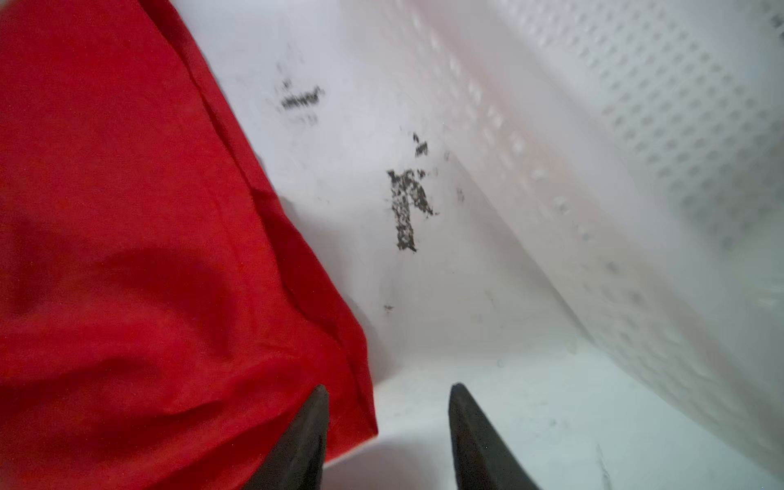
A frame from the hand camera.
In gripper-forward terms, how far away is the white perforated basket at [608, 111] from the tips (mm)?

123mm

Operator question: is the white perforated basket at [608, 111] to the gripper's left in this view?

Nope

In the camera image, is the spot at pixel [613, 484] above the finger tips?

Nope

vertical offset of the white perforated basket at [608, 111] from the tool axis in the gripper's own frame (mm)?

78mm up

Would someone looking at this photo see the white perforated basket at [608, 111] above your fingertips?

Yep

